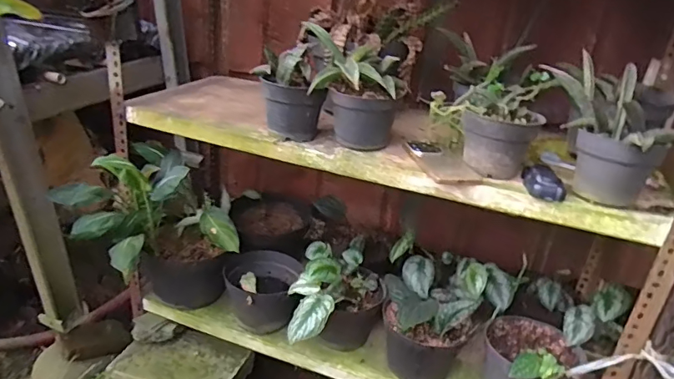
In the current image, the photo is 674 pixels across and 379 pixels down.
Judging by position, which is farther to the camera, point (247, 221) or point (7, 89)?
point (247, 221)

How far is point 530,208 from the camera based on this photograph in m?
0.736

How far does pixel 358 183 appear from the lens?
1.391m

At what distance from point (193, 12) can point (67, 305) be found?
0.881 meters

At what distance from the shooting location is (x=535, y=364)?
2.629ft

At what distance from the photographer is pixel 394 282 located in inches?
41.68

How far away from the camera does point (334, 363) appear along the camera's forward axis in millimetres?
1004

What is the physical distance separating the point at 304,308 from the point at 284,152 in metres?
0.276

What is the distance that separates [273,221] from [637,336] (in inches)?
31.18

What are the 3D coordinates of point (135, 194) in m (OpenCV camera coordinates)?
(-0.402, 0.010, 0.961)

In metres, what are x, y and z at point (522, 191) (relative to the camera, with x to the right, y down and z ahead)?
(0.279, 0.004, 0.743)

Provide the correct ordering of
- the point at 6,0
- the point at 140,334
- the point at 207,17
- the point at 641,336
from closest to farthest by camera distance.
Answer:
the point at 6,0
the point at 641,336
the point at 140,334
the point at 207,17

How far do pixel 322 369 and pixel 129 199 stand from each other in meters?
0.538

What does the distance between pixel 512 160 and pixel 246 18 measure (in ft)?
2.786

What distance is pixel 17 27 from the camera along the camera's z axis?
1.006m

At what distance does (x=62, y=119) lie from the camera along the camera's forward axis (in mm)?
1199

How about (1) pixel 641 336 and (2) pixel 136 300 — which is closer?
(1) pixel 641 336

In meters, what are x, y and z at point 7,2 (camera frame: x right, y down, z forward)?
(-0.452, -0.254, 0.665)

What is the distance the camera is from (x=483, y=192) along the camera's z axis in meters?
0.757

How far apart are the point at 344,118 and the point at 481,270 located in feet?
1.390

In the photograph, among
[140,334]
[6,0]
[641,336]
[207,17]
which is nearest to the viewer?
[6,0]

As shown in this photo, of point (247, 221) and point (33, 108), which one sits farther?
point (247, 221)

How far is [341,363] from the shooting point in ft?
3.297
